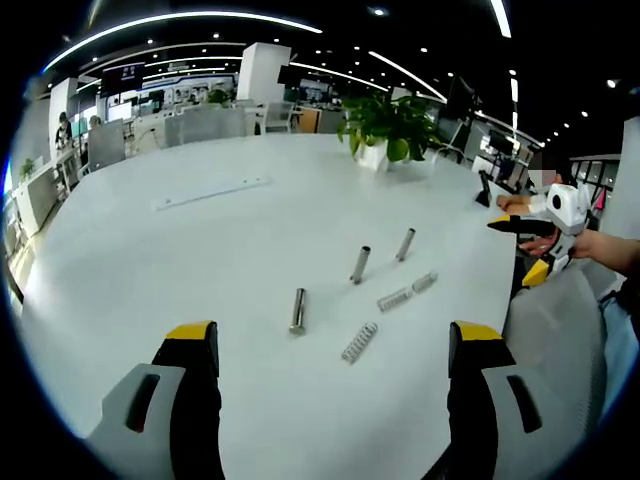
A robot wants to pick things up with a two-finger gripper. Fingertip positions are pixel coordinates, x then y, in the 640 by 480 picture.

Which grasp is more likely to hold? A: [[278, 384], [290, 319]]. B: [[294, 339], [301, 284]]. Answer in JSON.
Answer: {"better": "B", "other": "finger_hits_object"}

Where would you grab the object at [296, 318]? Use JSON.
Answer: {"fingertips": [[292, 336], [305, 286]]}

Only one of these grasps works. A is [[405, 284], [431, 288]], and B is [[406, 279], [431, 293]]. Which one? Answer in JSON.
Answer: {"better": "B", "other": "slips"}

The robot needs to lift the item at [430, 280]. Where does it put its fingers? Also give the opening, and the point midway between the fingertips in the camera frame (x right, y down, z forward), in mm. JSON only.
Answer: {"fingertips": [[417, 275], [431, 290]], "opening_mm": 34, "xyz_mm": [145, 75, 294]}

